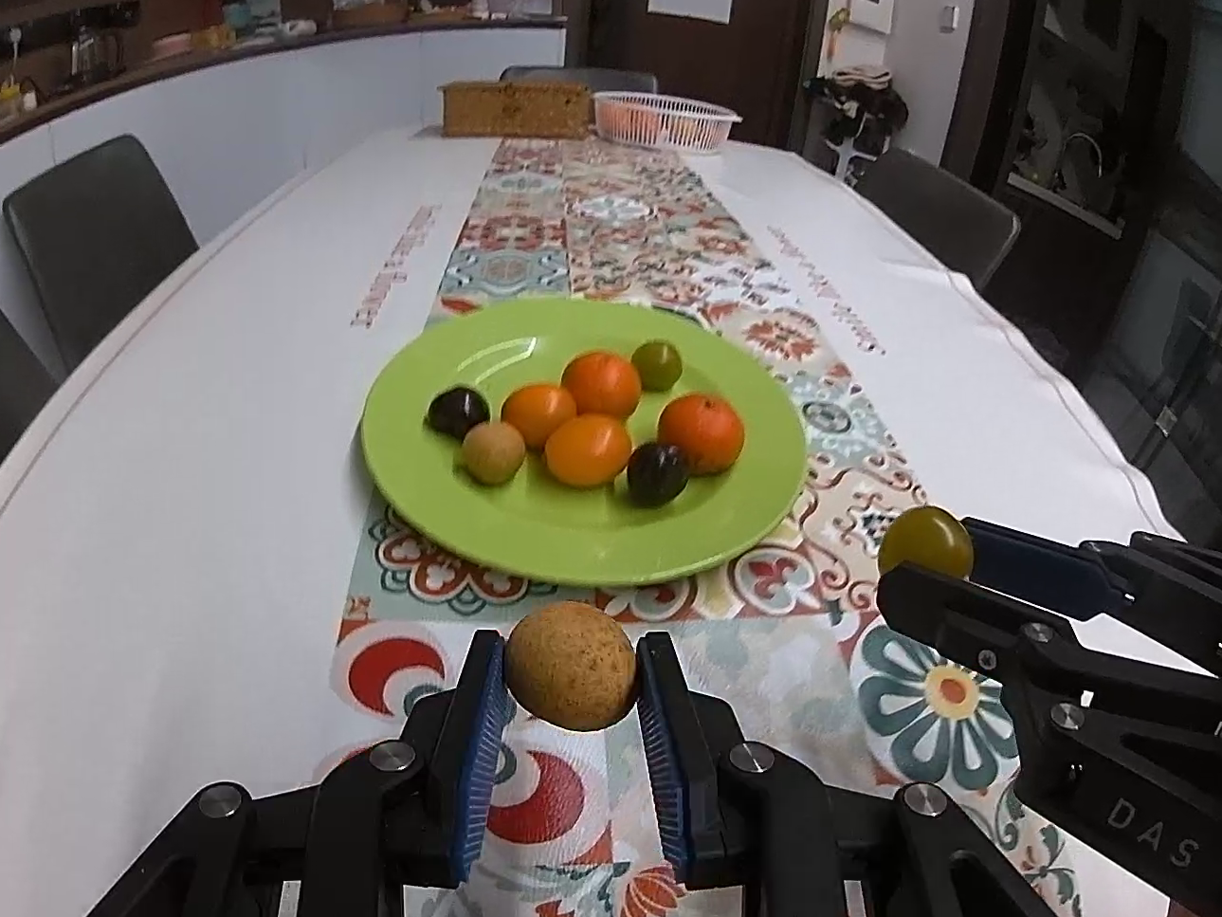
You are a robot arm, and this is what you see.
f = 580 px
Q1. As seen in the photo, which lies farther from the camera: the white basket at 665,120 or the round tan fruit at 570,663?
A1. The white basket

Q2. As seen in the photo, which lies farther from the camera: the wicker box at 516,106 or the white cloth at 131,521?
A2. The wicker box

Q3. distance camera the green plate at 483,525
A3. About 22.9 centimeters

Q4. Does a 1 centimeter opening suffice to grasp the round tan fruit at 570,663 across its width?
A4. Nope

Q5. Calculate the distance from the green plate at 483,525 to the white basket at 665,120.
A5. About 84.6 centimeters

